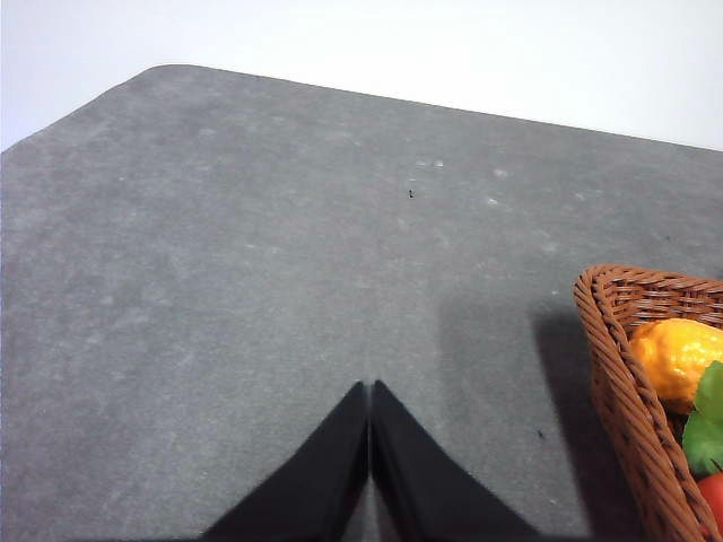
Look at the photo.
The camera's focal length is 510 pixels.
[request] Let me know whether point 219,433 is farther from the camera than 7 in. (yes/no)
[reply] yes
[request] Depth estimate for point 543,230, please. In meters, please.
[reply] 0.460
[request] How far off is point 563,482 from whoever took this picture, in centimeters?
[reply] 24.9
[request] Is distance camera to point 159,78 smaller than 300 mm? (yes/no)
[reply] no
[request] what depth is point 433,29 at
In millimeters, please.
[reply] 670
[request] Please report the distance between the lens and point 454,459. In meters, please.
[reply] 0.251
